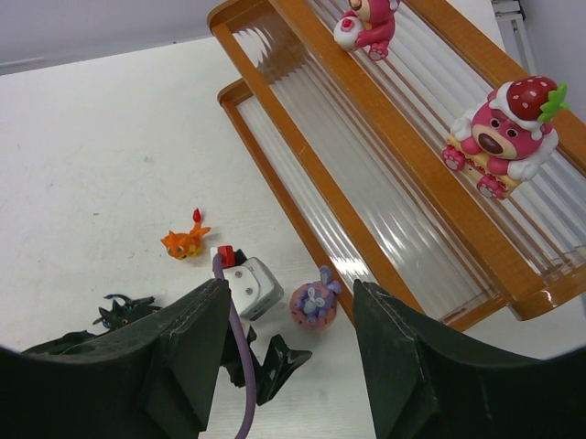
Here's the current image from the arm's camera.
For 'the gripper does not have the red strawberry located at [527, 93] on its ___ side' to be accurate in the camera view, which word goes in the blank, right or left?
left
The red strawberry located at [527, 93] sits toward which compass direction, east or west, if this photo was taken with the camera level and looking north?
east
